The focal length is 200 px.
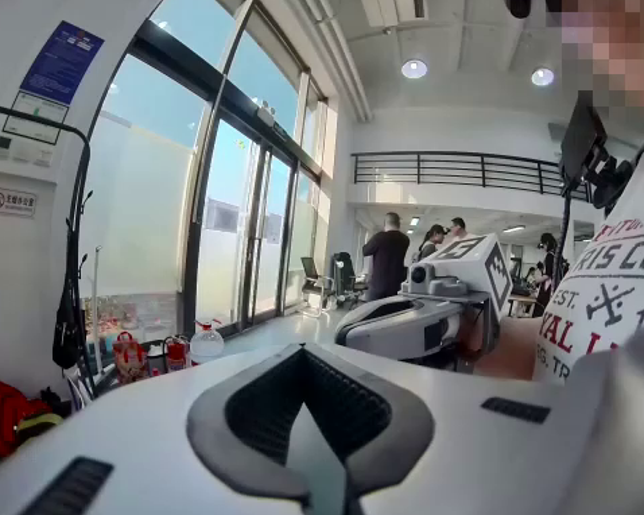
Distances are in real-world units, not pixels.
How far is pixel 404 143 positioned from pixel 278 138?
11.258ft

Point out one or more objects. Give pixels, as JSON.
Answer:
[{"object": "coat rack", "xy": [76, 212]}]

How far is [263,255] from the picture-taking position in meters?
2.597

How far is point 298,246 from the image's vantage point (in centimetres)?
343.9

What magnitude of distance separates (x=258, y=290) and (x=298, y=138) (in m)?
2.445

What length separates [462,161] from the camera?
12.977ft

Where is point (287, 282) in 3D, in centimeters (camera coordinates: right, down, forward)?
(-55.1, 40.8, 324.7)

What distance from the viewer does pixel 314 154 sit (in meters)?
3.645

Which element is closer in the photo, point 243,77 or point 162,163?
point 162,163

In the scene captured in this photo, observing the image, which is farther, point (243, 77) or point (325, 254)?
point (325, 254)

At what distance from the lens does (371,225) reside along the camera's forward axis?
225.29 inches

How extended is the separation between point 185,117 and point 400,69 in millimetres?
4669

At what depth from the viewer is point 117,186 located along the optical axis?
0.957m

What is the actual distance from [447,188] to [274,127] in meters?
3.962

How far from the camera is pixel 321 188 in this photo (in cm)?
386.4

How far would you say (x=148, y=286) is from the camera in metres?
1.294

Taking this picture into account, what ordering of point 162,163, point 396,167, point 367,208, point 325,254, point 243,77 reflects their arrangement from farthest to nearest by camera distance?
1. point 367,208
2. point 396,167
3. point 325,254
4. point 243,77
5. point 162,163

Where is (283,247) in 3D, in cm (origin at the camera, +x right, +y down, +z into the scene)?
(-57.7, -15.1, 302.0)
